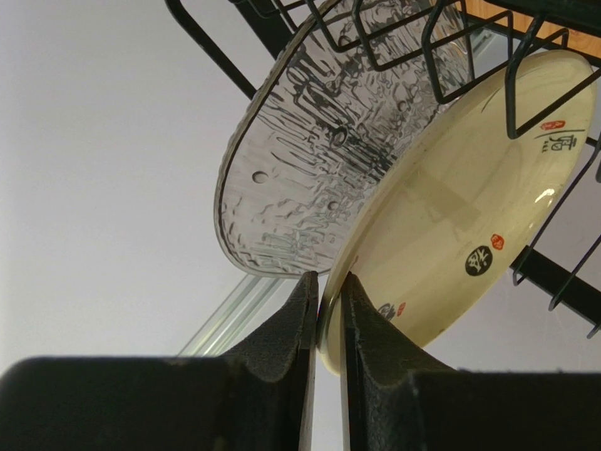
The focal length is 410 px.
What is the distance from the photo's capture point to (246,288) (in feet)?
1.666

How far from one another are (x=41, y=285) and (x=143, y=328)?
12.9 cm

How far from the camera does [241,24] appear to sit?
0.319m

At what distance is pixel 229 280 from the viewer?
0.497 metres

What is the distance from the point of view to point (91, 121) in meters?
0.295

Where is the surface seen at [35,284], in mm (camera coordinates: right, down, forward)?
(-212, 47, 341)

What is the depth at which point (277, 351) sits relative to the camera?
2.99 inches

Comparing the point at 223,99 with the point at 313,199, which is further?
the point at 223,99

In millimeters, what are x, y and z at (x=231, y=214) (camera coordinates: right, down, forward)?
(-26, -4, 159)

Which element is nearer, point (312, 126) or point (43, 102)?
point (312, 126)

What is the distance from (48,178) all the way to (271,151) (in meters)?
0.221

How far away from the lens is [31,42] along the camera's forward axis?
24.9cm

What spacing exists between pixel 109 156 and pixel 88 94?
5.0cm

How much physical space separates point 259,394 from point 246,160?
0.121m

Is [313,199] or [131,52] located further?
[131,52]

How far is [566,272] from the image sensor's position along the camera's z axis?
21.9cm

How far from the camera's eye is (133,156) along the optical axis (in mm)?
330
